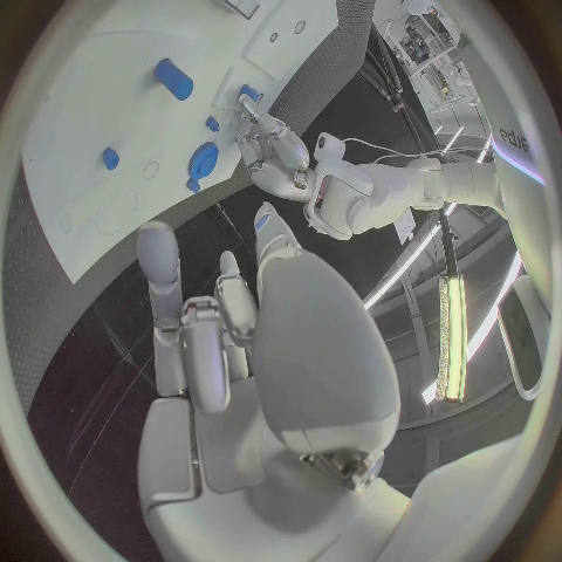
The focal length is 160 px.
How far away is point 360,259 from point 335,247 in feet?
0.704

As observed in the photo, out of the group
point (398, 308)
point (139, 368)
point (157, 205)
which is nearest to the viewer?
point (157, 205)

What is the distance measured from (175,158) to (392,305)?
314.7 cm

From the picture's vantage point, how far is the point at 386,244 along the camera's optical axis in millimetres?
1035

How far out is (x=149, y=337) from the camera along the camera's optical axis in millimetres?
597

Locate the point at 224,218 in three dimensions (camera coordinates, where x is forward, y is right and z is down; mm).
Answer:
(1126, -390, -377)

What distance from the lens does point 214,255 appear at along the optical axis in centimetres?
97.2

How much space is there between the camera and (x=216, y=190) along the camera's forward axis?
1.298 feet

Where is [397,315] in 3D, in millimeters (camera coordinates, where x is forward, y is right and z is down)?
(2253, 2123, 489)

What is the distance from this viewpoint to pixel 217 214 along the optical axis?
108.0 cm

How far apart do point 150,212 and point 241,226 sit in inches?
38.34

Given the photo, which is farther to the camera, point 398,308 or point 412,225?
point 398,308

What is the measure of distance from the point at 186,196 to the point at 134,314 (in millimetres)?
617

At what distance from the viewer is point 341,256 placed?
3.663ft

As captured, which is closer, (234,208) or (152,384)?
(152,384)

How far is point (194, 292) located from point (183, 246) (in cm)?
22.6

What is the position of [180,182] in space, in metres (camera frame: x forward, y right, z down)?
(0.231, -0.169, -0.140)

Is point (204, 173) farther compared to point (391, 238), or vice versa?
point (391, 238)

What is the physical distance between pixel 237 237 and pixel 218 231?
166 millimetres

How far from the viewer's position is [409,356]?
6.887 feet

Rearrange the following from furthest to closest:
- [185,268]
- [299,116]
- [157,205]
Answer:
1. [185,268]
2. [299,116]
3. [157,205]

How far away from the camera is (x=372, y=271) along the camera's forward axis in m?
1.117

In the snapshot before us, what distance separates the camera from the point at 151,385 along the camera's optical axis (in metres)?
0.530
